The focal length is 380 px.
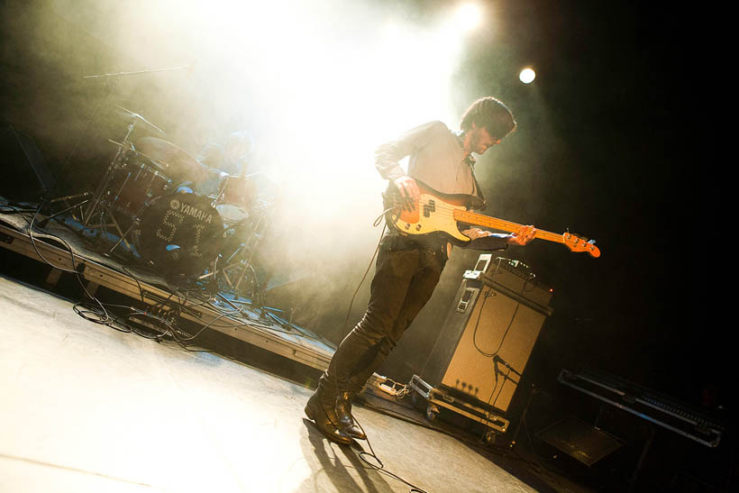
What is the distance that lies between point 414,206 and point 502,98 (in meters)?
3.97

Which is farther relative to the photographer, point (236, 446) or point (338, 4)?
point (338, 4)

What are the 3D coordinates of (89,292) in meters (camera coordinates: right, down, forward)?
(-1.86, 0.31, 2.50)

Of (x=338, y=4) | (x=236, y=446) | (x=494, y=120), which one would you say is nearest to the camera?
(x=236, y=446)

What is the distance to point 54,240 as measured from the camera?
2465 mm

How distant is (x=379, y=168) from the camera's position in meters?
2.03

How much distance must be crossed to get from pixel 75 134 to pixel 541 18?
547 centimetres

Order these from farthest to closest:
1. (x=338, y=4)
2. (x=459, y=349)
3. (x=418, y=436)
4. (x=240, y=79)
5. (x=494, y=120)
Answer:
(x=240, y=79), (x=338, y=4), (x=459, y=349), (x=418, y=436), (x=494, y=120)

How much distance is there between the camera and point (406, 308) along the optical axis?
205 centimetres

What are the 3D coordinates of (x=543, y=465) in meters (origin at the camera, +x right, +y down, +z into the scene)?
(1.82, 2.29, 3.93)

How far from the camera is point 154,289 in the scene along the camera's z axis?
259 centimetres

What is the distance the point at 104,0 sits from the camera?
4359mm

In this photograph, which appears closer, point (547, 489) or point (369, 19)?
point (547, 489)

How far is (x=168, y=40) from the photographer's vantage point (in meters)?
5.01

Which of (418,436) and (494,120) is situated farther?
(418,436)

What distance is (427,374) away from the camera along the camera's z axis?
4035mm

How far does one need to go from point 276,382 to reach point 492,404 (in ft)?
7.65

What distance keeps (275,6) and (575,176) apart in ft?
14.9

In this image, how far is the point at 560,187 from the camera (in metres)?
5.11

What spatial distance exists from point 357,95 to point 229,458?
4.49 m

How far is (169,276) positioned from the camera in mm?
3209

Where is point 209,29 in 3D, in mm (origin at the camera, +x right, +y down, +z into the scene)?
(-2224, -3020, 5230)

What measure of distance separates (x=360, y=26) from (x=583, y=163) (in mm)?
3461
